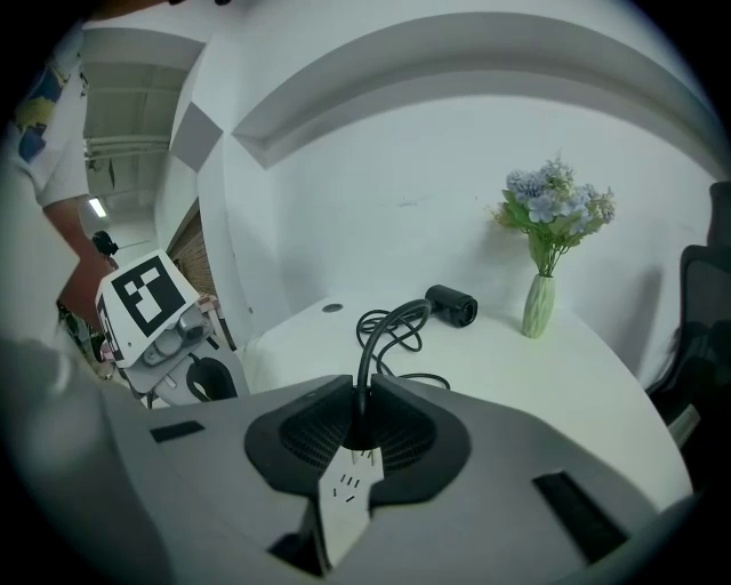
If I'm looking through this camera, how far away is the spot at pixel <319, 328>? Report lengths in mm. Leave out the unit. 441
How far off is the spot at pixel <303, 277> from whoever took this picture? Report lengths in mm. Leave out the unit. 711
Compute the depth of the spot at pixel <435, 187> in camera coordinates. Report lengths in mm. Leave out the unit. 401
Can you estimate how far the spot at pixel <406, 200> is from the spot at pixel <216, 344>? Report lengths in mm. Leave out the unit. 512
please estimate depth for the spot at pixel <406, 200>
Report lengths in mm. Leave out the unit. 445
